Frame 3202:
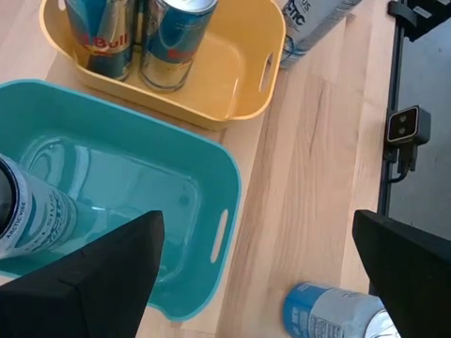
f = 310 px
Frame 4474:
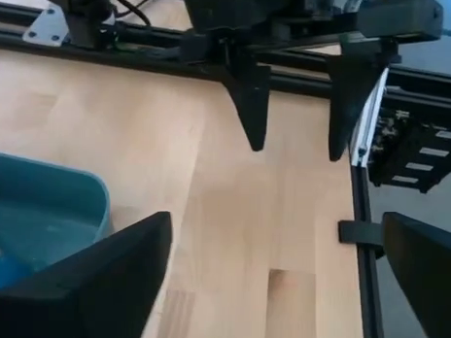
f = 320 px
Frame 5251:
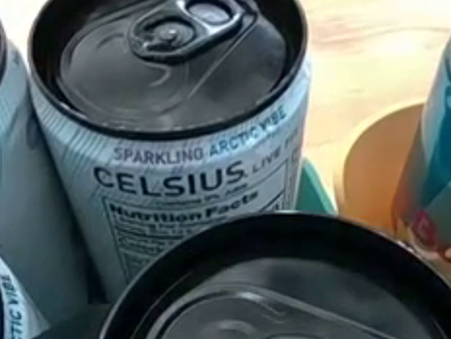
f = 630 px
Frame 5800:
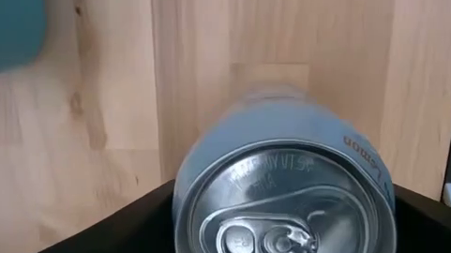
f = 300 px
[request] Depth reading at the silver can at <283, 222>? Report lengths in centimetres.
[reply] The range from the camera to the silver can at <283, 222> is 7.4 cm.
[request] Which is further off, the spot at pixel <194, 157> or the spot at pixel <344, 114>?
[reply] Seen from the camera, of the spot at pixel <194, 157> and the spot at pixel <344, 114> the further one is the spot at pixel <344, 114>.
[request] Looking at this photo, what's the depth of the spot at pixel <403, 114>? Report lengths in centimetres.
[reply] Seen from the camera, the spot at pixel <403, 114> lies at a depth of 17.6 cm.
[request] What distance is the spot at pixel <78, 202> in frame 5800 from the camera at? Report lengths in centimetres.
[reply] The distance from the camera to the spot at pixel <78, 202> in frame 5800 is 22.0 cm.
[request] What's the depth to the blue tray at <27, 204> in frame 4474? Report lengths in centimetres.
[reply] Relative to the camera, the blue tray at <27, 204> in frame 4474 sits at a depth of 32.6 cm.
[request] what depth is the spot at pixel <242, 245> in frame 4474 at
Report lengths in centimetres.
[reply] Along the camera's viewing axis, the spot at pixel <242, 245> in frame 4474 is 32.0 cm out.
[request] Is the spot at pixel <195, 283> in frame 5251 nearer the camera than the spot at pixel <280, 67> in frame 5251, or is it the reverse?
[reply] Of the spot at pixel <195, 283> in frame 5251 and the spot at pixel <280, 67> in frame 5251, the shallower in depth is the spot at pixel <195, 283> in frame 5251.
